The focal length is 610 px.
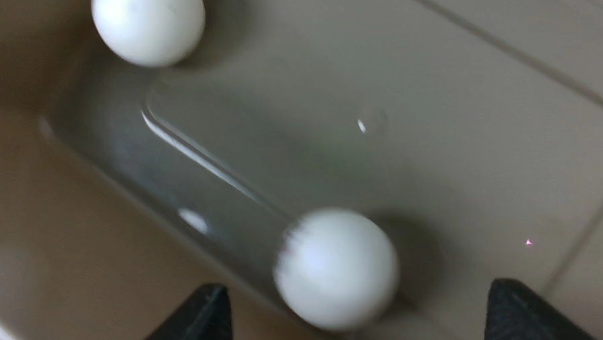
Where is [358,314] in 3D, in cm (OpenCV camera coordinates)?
(1.8, 4.5, 19.0)

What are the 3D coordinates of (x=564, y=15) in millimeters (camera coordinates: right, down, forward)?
(95, -56, 217)

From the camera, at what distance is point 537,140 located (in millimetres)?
215

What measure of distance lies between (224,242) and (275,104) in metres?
0.06

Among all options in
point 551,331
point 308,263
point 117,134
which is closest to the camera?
point 551,331

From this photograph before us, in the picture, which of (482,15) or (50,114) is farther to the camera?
(50,114)

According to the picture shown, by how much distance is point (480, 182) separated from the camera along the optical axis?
0.22 meters

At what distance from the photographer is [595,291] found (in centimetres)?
20.6

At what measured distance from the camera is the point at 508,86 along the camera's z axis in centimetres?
21.9

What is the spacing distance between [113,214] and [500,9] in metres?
0.16

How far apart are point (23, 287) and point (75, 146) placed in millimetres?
95

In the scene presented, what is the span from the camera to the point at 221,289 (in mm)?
113

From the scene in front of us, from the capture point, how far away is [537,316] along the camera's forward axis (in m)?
0.10

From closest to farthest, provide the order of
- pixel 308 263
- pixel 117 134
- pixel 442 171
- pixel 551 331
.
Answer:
pixel 551 331 < pixel 308 263 < pixel 442 171 < pixel 117 134

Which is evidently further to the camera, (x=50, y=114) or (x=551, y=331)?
(x=50, y=114)

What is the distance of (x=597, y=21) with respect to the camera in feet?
0.70

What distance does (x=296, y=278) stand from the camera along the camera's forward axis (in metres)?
0.20

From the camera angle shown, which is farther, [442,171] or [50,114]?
[50,114]

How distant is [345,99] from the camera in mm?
234

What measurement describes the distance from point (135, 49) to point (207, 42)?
0.03 m

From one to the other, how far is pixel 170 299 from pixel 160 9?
0.328ft

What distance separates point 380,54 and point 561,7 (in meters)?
0.07

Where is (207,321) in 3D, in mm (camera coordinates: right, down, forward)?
(-15, 25, 101)
